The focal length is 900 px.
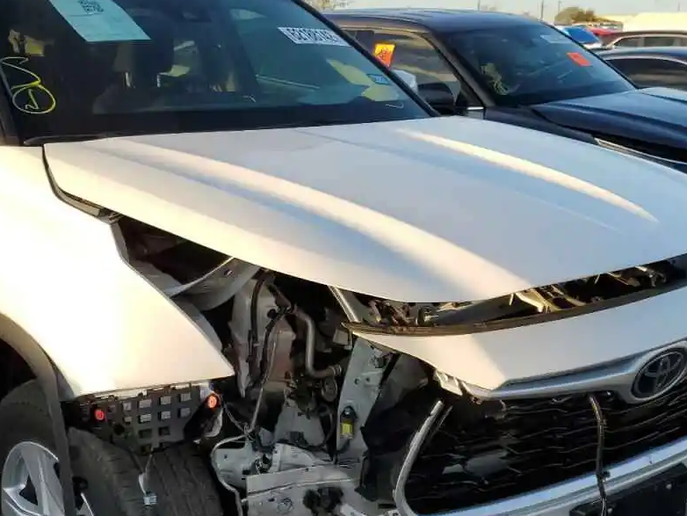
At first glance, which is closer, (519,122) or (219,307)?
(219,307)

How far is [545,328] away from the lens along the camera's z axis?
1.91m

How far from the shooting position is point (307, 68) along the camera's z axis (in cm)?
333

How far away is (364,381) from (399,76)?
1.96 metres

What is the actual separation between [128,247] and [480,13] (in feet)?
17.1

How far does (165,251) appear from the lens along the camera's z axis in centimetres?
220

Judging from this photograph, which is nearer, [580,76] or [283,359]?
[283,359]

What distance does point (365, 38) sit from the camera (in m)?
6.62

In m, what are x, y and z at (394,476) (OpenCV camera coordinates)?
(0.11, 0.46, 1.88)

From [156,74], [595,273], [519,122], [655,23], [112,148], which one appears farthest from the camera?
[655,23]

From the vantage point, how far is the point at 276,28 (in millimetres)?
3459

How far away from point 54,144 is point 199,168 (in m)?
0.44

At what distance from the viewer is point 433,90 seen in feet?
18.6

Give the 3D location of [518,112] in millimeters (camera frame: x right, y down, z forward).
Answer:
(1120, -925, 5810)

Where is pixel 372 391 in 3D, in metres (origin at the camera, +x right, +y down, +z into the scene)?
(0.07, 0.30, 1.99)

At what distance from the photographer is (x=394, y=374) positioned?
2001 millimetres

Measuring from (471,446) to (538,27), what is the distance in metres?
5.39

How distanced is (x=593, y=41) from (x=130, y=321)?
20947 mm

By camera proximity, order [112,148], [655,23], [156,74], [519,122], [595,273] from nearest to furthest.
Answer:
[595,273], [112,148], [156,74], [519,122], [655,23]

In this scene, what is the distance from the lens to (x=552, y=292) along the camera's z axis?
6.96ft

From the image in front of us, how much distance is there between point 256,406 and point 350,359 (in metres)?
0.25

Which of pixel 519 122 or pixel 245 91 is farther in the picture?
pixel 519 122

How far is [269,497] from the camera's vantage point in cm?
193
